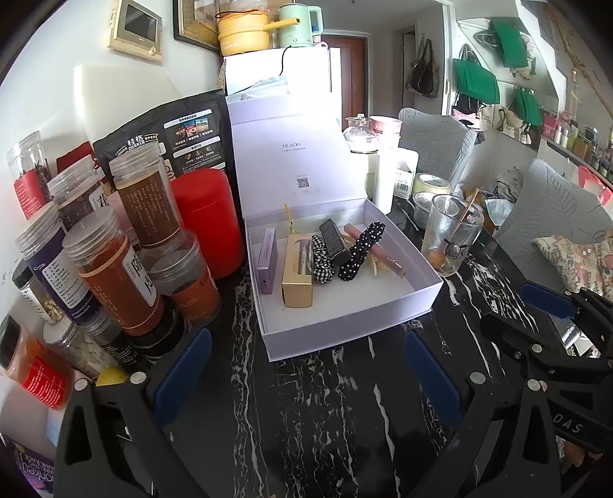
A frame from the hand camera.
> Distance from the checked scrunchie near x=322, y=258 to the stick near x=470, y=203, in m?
Around 0.251 metres
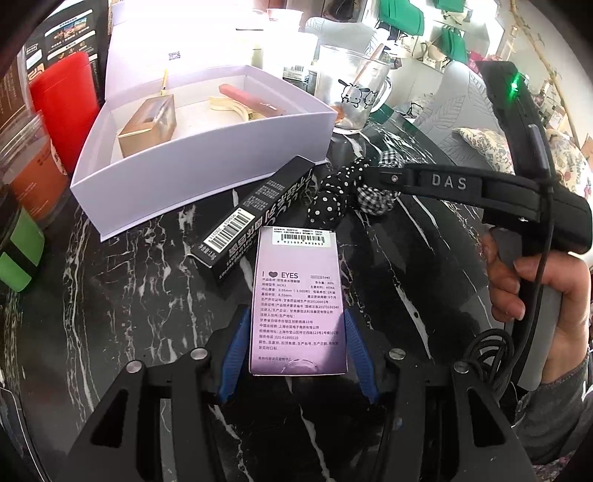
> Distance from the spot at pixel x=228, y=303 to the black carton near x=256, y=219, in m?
Around 0.053 metres
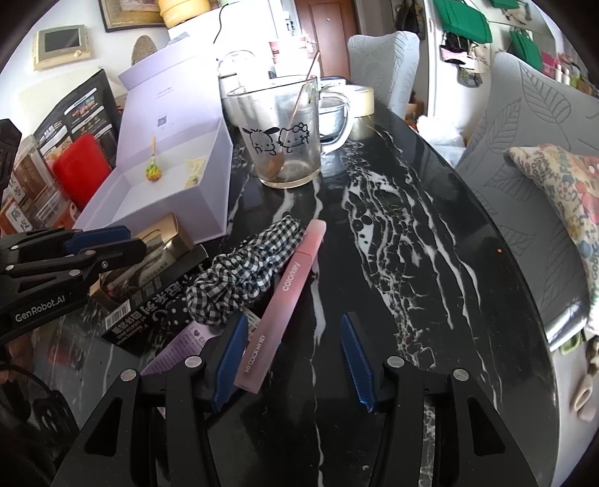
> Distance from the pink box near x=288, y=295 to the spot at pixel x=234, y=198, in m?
Around 0.154 metres
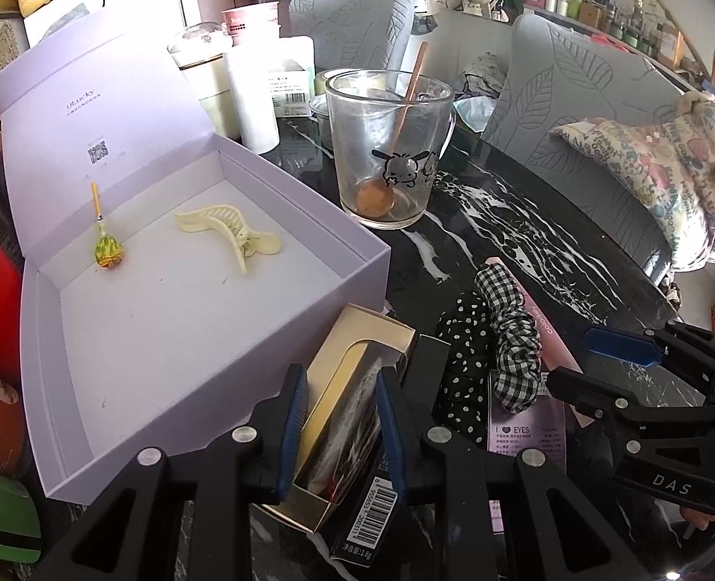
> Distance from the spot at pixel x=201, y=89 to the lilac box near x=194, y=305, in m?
Around 0.248 metres
